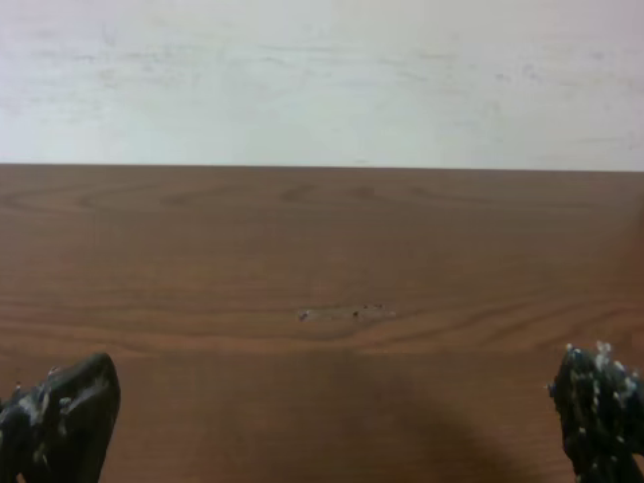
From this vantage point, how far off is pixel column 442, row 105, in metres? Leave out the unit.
0.579
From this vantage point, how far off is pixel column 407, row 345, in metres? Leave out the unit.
0.330
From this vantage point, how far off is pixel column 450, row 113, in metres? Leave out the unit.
0.585
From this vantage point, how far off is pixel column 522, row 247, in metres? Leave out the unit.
0.451
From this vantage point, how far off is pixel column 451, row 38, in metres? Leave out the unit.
0.538
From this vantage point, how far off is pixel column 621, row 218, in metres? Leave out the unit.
0.514
